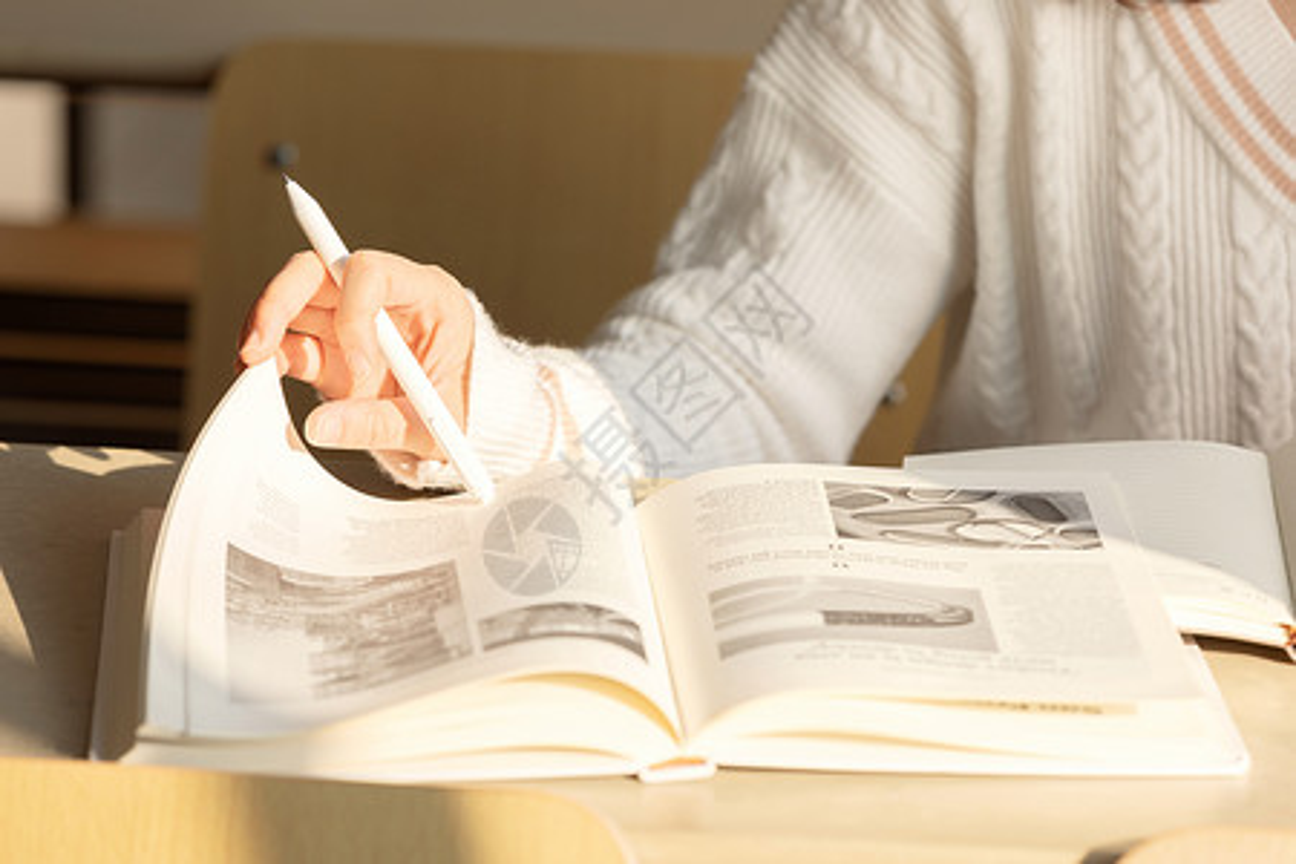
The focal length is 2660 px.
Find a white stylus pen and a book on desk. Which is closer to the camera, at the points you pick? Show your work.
White stylus pen: at (396, 352), depth ≈ 110.9 cm
Book on desk: at (646, 626), depth ≈ 99.1 cm
Depths: 99.1 < 110.9
Answer: book on desk
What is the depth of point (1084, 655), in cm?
98.4
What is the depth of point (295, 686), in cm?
94.1
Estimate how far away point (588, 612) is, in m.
0.977
